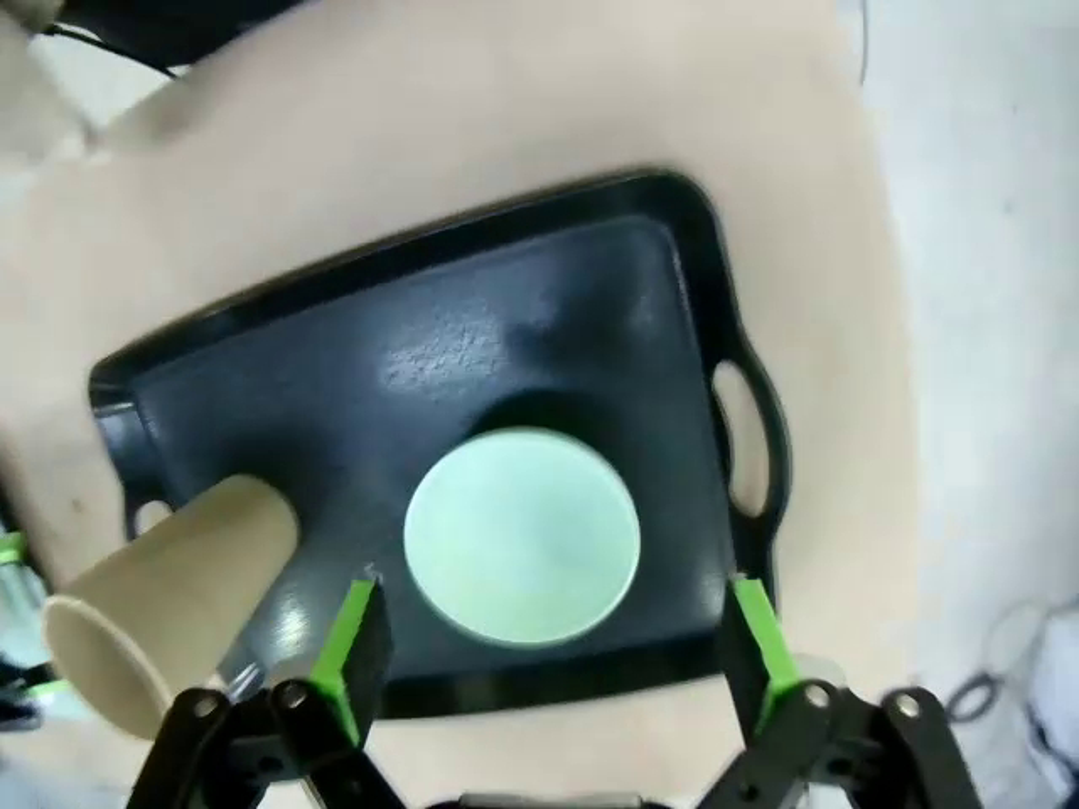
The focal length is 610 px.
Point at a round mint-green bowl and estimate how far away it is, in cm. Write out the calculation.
Pixel: (523, 530)
Edges: (405, 536), (639, 536)
Span in the image = 639 - 405 = 234 px
Real span ~ 11.2 cm
Distance from the camera = focal length * real span / span in the image = 610 * 11.2 / 234 = 29.2 cm
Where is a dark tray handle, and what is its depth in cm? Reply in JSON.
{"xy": [754, 531], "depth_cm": 31.9}
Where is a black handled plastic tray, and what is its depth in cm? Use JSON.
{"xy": [570, 310], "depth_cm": 30.4}
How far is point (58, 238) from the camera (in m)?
0.309
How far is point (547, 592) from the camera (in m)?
0.299
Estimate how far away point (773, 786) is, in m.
0.074
